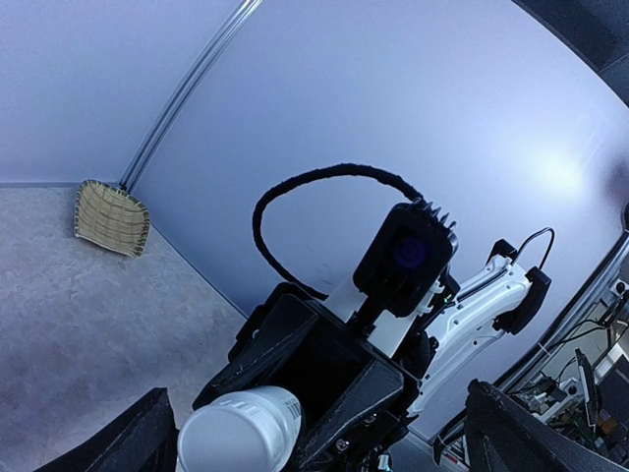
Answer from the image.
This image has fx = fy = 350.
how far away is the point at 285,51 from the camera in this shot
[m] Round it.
0.71 m
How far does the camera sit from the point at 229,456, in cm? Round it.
8 cm
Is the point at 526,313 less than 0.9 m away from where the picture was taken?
yep
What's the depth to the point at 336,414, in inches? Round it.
5 in
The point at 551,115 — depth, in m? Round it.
0.59 m
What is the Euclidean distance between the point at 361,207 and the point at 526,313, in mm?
397 mm
